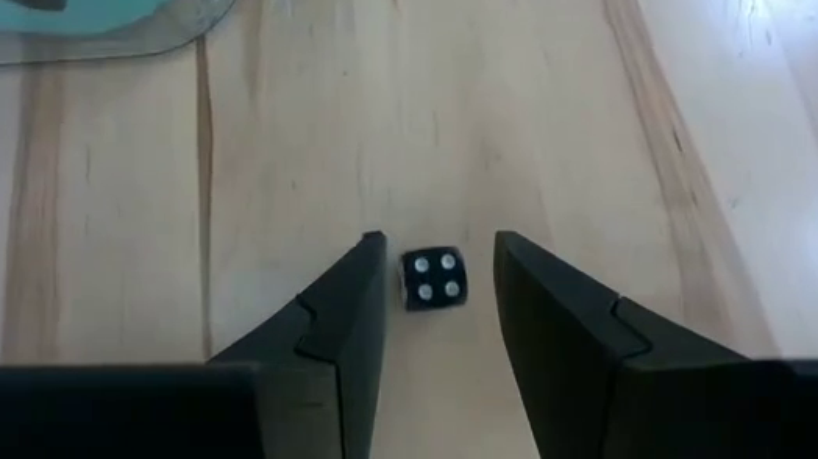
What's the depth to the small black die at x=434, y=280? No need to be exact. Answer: 11 cm
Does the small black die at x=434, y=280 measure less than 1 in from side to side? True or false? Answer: true
